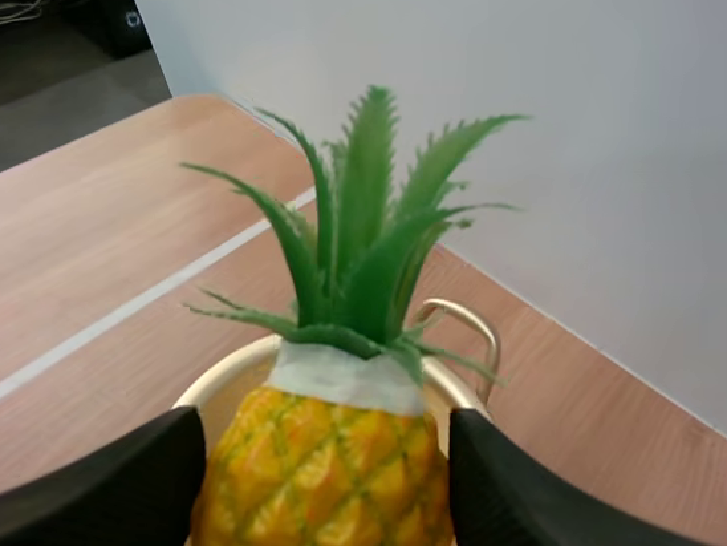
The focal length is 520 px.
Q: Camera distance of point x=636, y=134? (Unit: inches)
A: 9.4 in from the camera.
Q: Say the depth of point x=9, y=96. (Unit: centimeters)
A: Roughly 205.8 cm.
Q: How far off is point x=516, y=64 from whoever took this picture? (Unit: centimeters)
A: That's 26.7 cm.
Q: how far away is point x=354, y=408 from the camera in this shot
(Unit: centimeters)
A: Point x=354, y=408 sits about 10.4 cm away.
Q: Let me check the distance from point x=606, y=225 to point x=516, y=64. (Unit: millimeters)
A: I'd say 100 mm.
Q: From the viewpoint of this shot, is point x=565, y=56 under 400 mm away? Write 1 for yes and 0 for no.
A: 1
